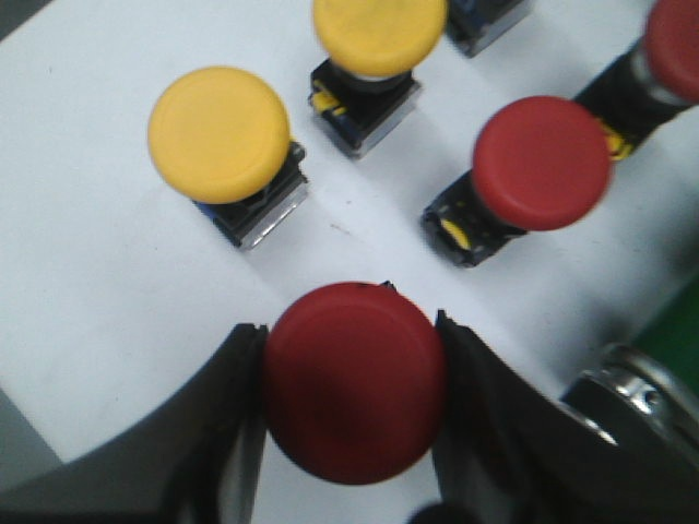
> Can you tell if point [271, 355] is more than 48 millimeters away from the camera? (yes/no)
Yes.
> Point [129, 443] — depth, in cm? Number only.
7.2
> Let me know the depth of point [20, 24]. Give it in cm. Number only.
22.8
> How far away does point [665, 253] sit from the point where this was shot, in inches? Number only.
8.7
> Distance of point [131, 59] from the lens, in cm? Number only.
22.6
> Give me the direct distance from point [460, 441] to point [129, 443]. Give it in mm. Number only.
59
